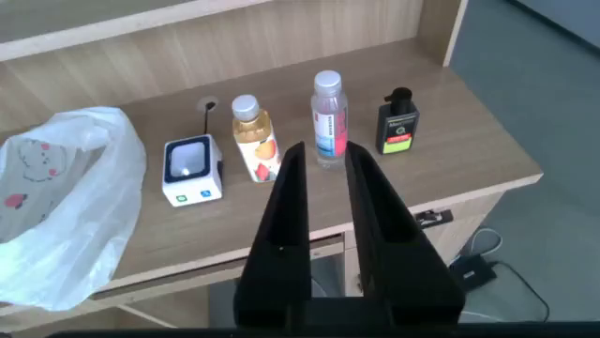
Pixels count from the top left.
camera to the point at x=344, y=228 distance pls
Roughly 53.0 centimeters
